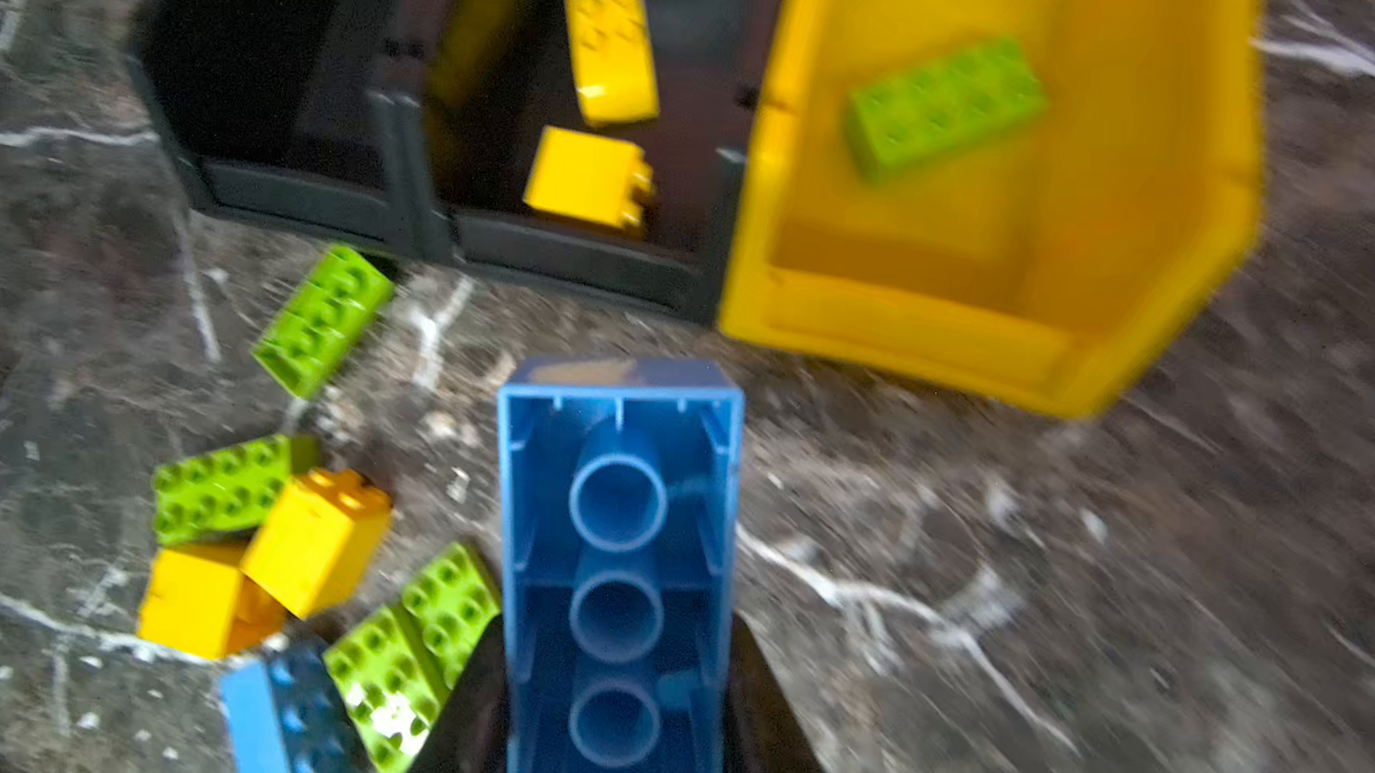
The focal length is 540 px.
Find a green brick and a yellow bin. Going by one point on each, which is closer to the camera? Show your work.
Green brick: at (945, 104), depth ≈ 20.4 cm
Yellow bin: at (1161, 255), depth ≈ 15.1 cm
Comparison: 15.1 < 20.4
Closer to the camera: yellow bin
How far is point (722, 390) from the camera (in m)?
0.073
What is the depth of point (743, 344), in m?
0.224
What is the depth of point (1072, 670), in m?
0.187
